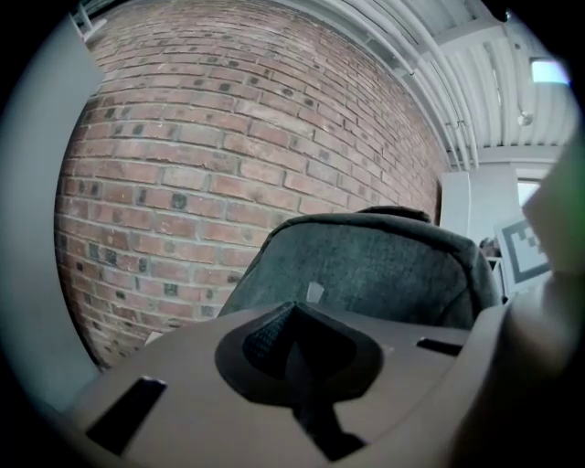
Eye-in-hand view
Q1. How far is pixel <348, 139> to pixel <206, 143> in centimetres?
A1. ~47.3cm

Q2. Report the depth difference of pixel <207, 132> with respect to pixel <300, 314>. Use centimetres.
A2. ~17.6cm

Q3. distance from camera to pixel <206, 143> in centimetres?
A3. ~27.6cm

